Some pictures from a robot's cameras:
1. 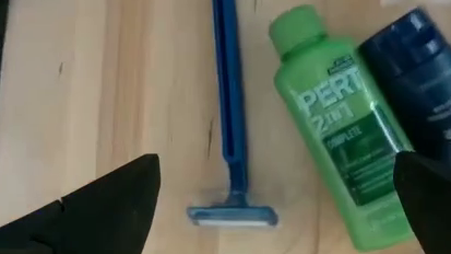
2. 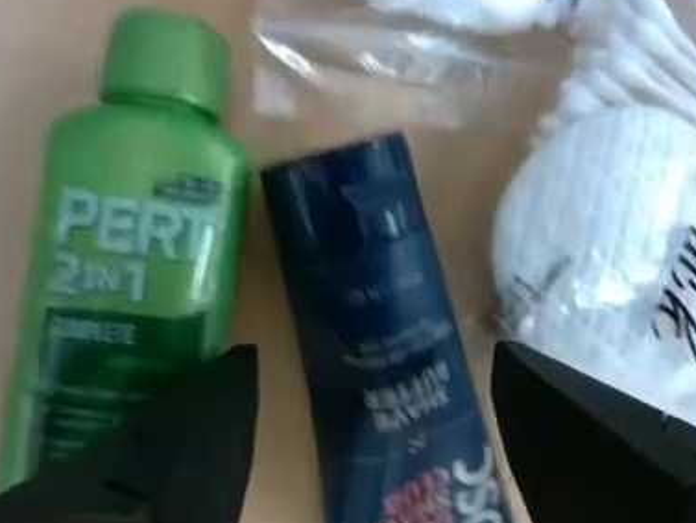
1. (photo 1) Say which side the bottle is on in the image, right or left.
Right
